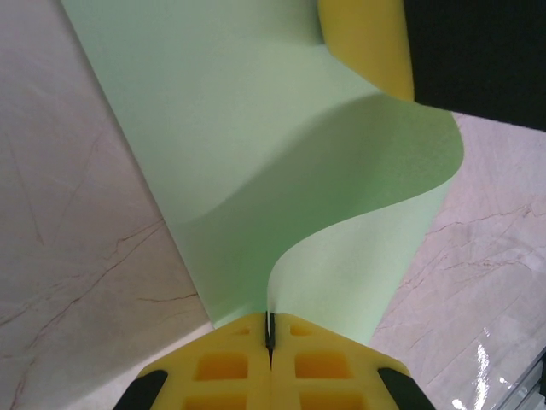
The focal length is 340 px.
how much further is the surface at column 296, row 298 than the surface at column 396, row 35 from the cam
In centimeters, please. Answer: 5
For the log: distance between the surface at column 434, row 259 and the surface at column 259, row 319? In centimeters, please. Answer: 11
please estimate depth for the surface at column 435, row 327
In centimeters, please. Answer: 18
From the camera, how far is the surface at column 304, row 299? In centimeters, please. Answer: 12
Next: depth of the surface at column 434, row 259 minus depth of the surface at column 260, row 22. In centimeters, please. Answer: 7
